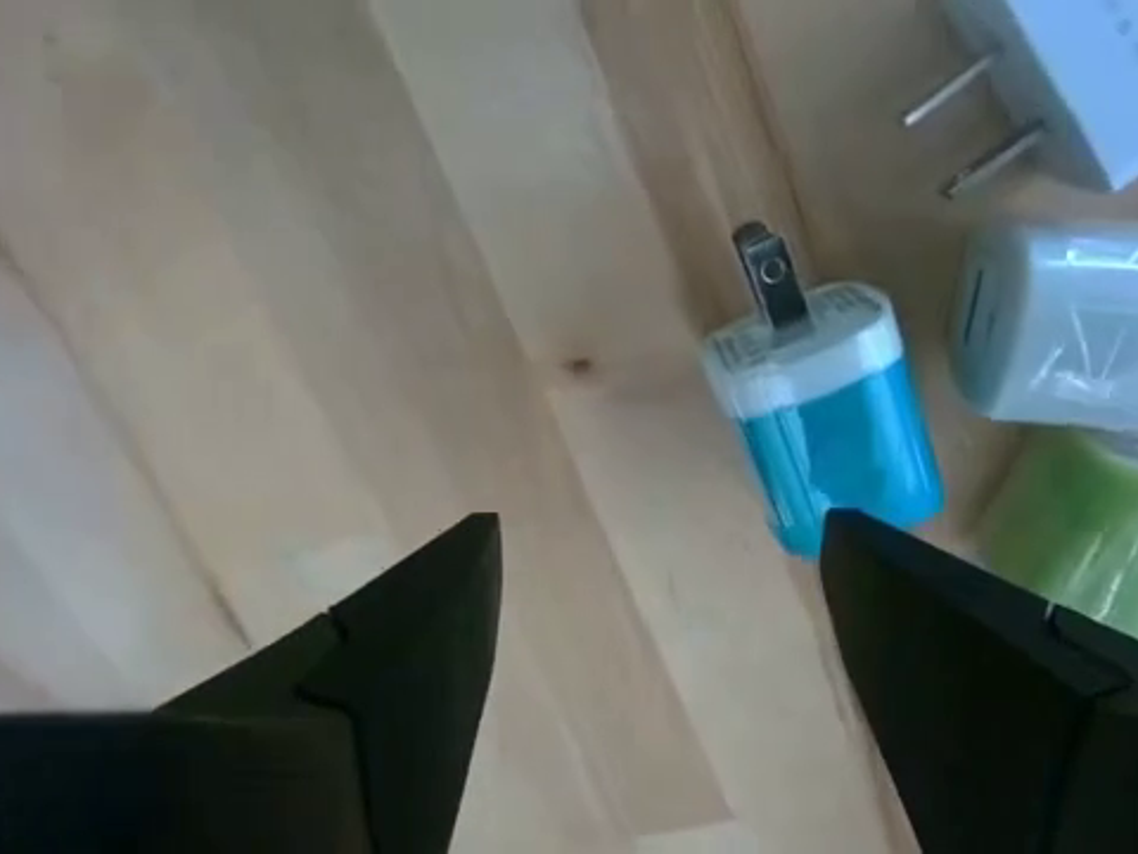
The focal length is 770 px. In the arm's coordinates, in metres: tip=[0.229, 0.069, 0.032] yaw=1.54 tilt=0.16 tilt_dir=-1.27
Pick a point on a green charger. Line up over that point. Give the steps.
Green charger: at (1108, 544)
Where the gripper would land: (696, 432)
Offset right in the image ~ 0.066 m
Offset up in the image ~ -0.005 m
Image right, in the arm's axes = (cos(yaw), sin(yaw)) = (cos(1.54), sin(1.54)) = (0.031, 1.000)
Image up, in the arm's axes = (-sin(yaw), cos(yaw)) = (-1.000, 0.031)
Move = offset right * image right + offset up * image up = 0.066 * (0.031, 1.000) + (-0.005) * (-1.000, 0.031) = (0.007, 0.066) m
Goal = tip + move = (0.229, 0.069) + (0.007, 0.066) = (0.236, 0.135) m
Length of the move = sqrt(0.007**2 + 0.066**2) = 0.066 m
Lined up to begin with (within 0.02 m)? 0.066 >= 0.02, so no
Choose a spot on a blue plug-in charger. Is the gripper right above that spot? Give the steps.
Blue plug-in charger: at (826, 432)
Where the gripper would land: (696, 432)
Offset right in the image ~ 0.020 m
Offset up in the image ~ 0.014 m
Image right, in the arm's axes = (cos(yaw), sin(yaw)) = (cos(1.54), sin(1.54)) = (0.031, 1.000)
Image up, in the arm's axes = (-sin(yaw), cos(yaw)) = (-1.000, 0.031)
Move = offset right * image right + offset up * image up = 0.020 * (0.031, 1.000) + 0.014 * (-1.000, 0.031) = (-0.013, 0.020) m
Goal = tip + move = (0.229, 0.069) + (-0.013, 0.020) = (0.216, 0.089) m
Length of the move = sqrt((-0.013)**2 + 0.020**2) = 0.024 m
Lined up (within 0.02 m)? 0.024 >= 0.02, so no
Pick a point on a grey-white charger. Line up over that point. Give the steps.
Grey-white charger: at (1108, 321)
Where the gripper would land: (696, 432)
Offset right in the image ~ 0.056 m
Offset up in the image ~ 0.032 m
Image right, in the arm's axes = (cos(yaw), sin(yaw)) = (cos(1.54), sin(1.54)) = (0.031, 1.000)
Image up, in the arm's axes = (-sin(yaw), cos(yaw)) = (-1.000, 0.031)
Move = offset right * image right + offset up * image up = 0.056 * (0.031, 1.000) + 0.032 * (-1.000, 0.031) = (-0.030, 0.057) m
Goal = tip + move = (0.229, 0.069) + (-0.030, 0.057) = (0.199, 0.126) m
Length of the move = sqrt((-0.030)**2 + 0.057**2) = 0.064 m
Lined up to begin with (within 0.02 m)? 0.064 >= 0.02, so no
